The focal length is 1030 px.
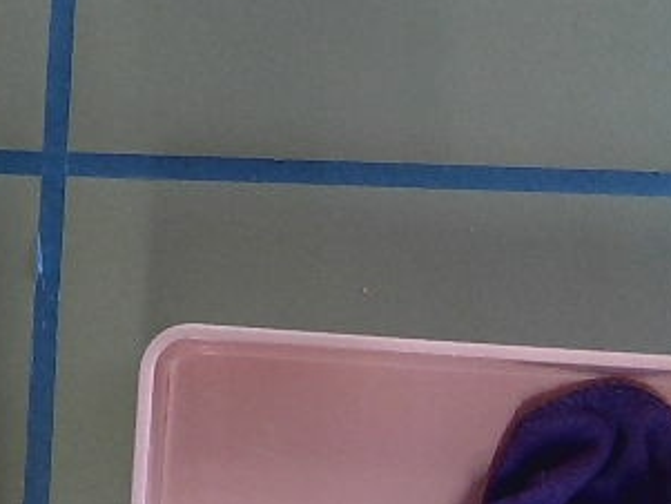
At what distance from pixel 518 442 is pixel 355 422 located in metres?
0.06

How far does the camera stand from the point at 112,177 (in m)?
0.41

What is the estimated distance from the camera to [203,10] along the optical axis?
417 millimetres

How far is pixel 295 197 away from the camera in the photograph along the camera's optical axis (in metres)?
0.42

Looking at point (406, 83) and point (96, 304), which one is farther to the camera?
point (406, 83)

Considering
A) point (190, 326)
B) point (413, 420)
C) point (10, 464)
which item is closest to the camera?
point (190, 326)

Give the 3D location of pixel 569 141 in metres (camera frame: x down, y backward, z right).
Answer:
(-0.046, -0.440, 0.095)

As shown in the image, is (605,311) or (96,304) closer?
(96,304)

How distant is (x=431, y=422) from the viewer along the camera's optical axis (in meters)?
0.42

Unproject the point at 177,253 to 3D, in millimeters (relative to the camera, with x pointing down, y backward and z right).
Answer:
(1, -410, -63)

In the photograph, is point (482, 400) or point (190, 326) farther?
point (482, 400)

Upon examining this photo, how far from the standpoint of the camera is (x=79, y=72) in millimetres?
407

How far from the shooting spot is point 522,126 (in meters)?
0.44

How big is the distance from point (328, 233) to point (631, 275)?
124mm

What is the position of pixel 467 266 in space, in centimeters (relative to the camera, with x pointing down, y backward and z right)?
(0.5, -43.0, 5.2)

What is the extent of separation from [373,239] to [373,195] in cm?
1.8

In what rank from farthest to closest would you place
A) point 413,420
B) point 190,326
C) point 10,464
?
point 413,420
point 10,464
point 190,326

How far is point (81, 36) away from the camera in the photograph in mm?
408

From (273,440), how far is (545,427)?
105 mm

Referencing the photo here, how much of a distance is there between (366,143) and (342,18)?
0.05 metres

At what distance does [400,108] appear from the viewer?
42.9cm

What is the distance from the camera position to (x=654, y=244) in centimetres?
44.3

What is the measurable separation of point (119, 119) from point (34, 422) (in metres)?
0.12
